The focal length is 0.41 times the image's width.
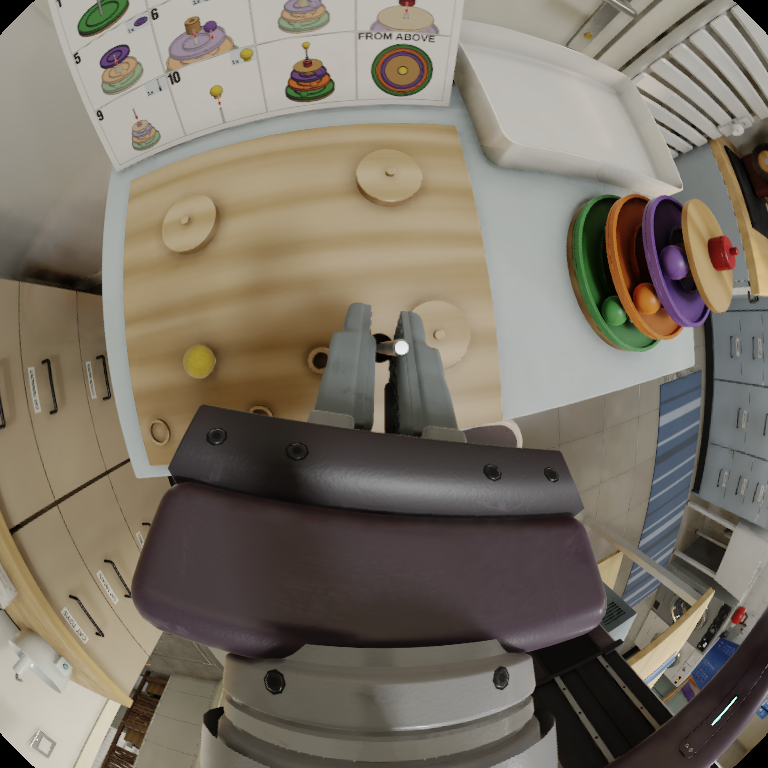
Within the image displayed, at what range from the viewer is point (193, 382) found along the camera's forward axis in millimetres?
268

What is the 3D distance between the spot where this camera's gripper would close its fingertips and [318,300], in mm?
145

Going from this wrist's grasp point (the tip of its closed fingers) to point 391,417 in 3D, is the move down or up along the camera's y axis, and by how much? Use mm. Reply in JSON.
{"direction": "down", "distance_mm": 38}

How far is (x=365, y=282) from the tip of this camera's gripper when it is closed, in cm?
14.4

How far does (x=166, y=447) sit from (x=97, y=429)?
711 mm

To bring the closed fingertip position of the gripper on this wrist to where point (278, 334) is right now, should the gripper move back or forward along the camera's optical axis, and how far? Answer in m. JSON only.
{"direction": "forward", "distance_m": 0.122}

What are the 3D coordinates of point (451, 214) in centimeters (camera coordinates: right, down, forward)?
(6.8, -17.0, 27.8)

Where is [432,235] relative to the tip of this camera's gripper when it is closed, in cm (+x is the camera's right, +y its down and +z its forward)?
(4.9, -11.9, 12.7)

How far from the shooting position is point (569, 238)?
29.5 cm

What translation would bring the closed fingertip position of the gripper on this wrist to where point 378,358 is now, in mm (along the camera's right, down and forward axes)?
(-1, 13, -6)

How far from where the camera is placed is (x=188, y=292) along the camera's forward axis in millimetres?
258

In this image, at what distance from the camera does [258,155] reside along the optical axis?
0.248 metres

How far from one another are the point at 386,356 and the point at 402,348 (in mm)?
59

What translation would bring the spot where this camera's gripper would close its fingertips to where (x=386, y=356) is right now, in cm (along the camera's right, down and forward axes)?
(0.3, 1.2, -0.6)

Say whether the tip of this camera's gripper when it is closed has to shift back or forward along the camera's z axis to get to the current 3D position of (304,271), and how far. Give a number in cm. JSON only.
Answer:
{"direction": "forward", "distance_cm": 11.8}

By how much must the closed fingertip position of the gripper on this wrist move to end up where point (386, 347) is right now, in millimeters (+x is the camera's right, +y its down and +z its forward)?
(2, 14, -51)

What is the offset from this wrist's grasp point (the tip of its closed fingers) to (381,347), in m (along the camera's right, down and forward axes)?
(0.001, 0.012, -0.037)

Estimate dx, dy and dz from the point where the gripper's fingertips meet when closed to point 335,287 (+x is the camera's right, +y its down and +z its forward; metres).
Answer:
(-0.043, -0.063, 0.123)

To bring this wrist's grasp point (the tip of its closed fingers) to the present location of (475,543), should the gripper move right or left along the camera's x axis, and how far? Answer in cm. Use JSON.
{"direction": "right", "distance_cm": 1.9}
